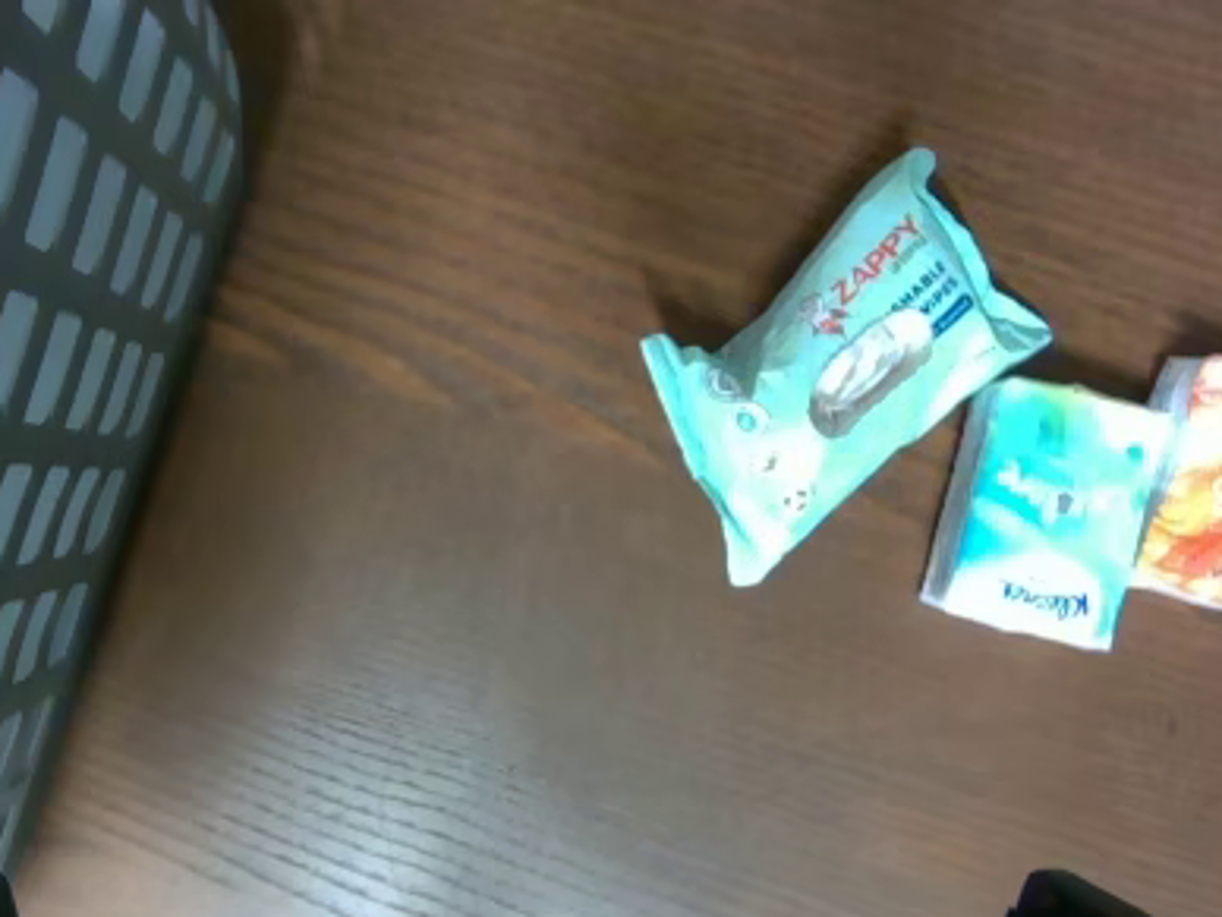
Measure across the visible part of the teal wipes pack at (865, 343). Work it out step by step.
Real span ~ 10.4 cm
Edges: (690, 469), (985, 258)
Span in pixels = sqrt((985 - 690)**2 + (469 - 258)**2) = 363 px
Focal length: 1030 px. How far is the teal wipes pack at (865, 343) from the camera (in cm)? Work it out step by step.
Distance from the camera = focal length * real span / span in pixels = 1030 * 10.4 / 363 = 29.5 cm
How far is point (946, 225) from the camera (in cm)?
29.6
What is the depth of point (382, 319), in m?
0.345
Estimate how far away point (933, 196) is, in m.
0.300
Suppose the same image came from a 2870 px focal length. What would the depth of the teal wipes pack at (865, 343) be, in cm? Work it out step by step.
Distance from the camera = focal length * real span / span in pixels = 2870 * 10.4 / 363 = 82.2 cm
